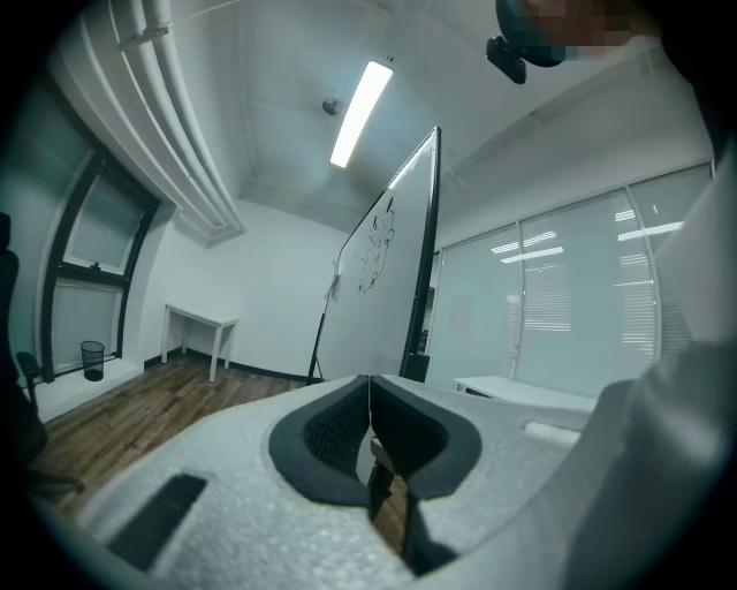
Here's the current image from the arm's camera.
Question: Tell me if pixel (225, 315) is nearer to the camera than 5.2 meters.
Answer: yes

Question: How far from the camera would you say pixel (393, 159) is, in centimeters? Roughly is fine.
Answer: around 235 centimeters

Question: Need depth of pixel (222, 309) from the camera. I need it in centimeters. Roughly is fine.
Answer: around 217 centimeters

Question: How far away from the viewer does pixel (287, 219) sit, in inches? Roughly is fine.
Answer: around 104 inches

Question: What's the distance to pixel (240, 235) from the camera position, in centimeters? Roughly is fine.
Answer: around 233 centimeters

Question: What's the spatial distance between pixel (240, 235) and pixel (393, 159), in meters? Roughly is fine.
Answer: around 2.71 meters

